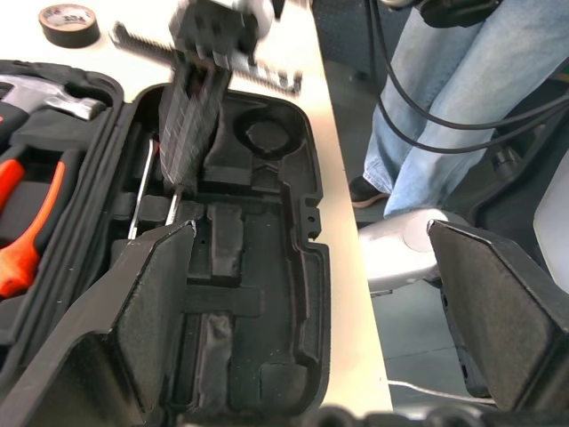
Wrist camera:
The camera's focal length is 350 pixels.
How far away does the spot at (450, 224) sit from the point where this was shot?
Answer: about 10 centimetres
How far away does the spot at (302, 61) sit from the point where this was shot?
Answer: about 39 centimetres
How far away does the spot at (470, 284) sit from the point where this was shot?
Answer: about 8 centimetres
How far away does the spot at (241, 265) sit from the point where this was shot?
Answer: about 22 centimetres
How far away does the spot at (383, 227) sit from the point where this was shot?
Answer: about 46 centimetres
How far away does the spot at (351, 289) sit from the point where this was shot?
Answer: about 24 centimetres
